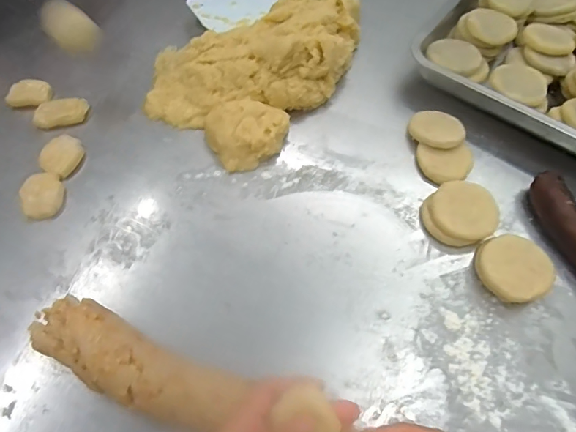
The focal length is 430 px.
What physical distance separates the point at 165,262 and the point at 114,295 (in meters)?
0.05

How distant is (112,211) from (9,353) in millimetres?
146

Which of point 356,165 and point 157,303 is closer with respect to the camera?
point 157,303

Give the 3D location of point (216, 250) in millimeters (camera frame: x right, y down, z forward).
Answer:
(-69, 33, 413)

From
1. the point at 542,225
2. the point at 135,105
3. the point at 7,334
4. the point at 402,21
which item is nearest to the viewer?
the point at 7,334

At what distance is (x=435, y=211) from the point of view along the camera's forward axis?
425 millimetres

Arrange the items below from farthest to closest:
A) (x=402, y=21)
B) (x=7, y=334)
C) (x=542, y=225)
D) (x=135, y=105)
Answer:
(x=402, y=21) > (x=135, y=105) > (x=542, y=225) > (x=7, y=334)

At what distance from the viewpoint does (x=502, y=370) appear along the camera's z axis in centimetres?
37.3

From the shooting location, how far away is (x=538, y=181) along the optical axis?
44.2cm

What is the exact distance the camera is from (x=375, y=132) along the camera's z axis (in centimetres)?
50.4

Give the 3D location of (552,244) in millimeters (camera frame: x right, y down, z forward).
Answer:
(264, 28, 431)

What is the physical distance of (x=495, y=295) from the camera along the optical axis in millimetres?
405

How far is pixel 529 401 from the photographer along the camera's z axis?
0.36 m

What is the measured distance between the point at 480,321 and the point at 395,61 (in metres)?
0.35

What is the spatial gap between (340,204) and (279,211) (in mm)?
65

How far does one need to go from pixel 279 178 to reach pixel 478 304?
0.749 feet

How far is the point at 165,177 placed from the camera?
44.9 centimetres

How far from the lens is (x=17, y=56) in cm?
54.8

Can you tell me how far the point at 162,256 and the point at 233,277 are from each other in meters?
0.07

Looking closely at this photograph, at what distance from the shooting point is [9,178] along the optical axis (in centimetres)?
43.6

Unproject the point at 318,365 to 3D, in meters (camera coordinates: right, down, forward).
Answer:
(0.026, 0.126, 0.371)

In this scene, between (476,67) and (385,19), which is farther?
(385,19)

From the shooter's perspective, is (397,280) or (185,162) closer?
(397,280)
